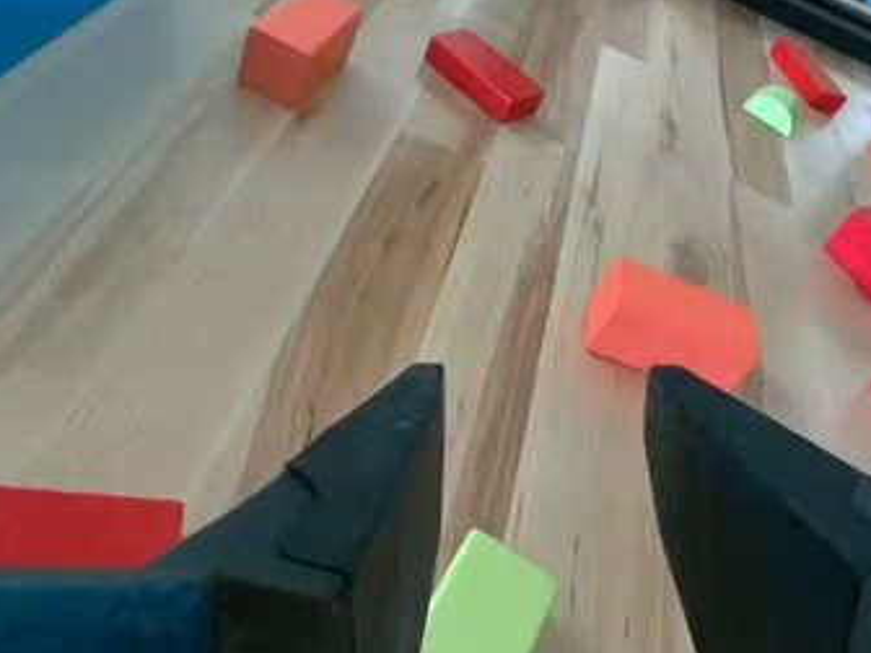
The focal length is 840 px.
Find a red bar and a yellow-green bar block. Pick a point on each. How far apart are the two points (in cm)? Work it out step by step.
Red bar: at (462, 58), depth ≈ 43.7 cm
Yellow-green bar block: at (773, 107), depth ≈ 56.4 cm
Gap in the image plane ≈ 20.6 cm
Depth gap = 56.4 - 43.7 = 12.7 cm
Distance = √(gap in the image plane² + depth gap²) = √(20.6² + 12.7²) = 24.2 cm
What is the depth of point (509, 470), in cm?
28.1
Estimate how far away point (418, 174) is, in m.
0.376
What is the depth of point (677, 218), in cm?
43.1
